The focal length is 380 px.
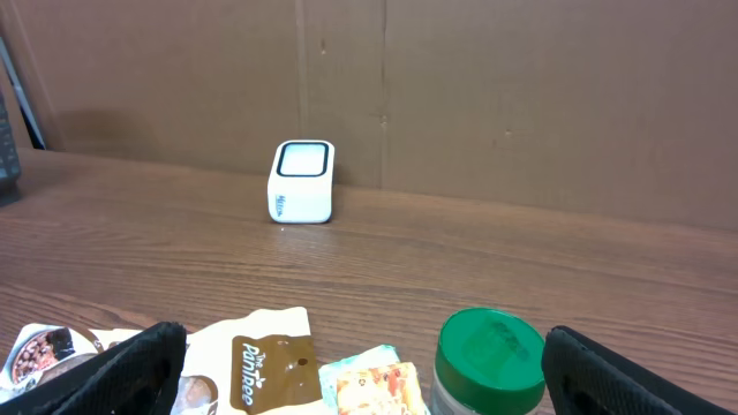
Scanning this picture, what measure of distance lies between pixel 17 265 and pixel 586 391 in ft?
1.92

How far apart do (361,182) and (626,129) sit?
407 millimetres

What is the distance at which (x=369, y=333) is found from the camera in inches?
13.64

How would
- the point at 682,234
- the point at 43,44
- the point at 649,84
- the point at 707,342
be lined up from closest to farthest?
1. the point at 707,342
2. the point at 649,84
3. the point at 682,234
4. the point at 43,44

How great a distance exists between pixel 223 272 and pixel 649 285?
481 mm

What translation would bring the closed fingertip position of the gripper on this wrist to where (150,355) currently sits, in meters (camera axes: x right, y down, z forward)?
(-0.047, -0.002, -0.014)

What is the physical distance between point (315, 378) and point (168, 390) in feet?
0.67

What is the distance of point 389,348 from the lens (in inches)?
11.44

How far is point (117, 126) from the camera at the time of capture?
796mm

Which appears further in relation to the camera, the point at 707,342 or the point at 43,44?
the point at 43,44

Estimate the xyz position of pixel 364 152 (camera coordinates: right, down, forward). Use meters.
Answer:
(-0.001, -0.091, 0.645)

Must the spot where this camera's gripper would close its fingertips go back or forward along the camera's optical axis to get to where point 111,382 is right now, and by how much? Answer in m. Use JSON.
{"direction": "back", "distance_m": 0.026}

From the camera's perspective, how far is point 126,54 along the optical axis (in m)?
0.71

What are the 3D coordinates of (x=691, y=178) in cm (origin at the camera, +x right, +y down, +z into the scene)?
(45.3, -3.9, 51.5)

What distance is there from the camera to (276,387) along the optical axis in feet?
0.88

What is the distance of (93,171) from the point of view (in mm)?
734

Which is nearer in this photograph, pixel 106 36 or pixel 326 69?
pixel 326 69

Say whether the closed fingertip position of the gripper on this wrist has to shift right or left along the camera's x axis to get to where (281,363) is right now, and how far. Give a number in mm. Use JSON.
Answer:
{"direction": "left", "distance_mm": 64}

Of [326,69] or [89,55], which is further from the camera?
[89,55]

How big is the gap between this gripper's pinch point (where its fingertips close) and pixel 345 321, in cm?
27.7

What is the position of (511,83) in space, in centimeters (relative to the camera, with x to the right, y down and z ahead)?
(20.8, -17.5, 53.3)

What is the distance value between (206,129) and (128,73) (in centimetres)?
19.4

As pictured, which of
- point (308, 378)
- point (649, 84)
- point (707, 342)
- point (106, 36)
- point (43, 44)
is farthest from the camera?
point (43, 44)

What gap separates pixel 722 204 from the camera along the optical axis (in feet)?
1.70

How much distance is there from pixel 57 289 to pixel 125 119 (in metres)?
0.50

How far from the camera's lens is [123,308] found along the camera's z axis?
37.4 cm

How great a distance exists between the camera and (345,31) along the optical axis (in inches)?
22.51
